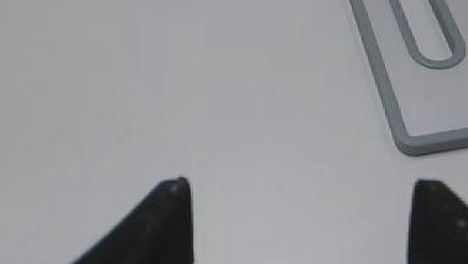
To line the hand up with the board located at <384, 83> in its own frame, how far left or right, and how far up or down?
right 6.2 cm, down 8.6 cm
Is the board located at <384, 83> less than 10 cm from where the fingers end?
nope
